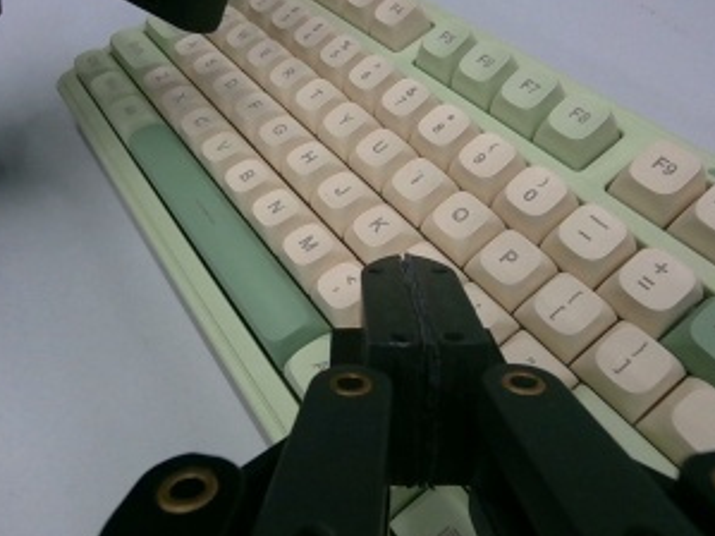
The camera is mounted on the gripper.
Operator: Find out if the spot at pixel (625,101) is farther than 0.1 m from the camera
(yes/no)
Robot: Yes
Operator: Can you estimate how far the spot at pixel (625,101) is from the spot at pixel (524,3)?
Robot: About 0.080 m
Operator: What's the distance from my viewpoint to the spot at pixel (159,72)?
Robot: About 0.216 m
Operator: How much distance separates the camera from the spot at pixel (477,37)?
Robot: About 0.179 m
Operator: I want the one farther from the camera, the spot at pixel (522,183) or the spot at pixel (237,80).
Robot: The spot at pixel (237,80)
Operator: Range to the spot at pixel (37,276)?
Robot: About 0.205 m
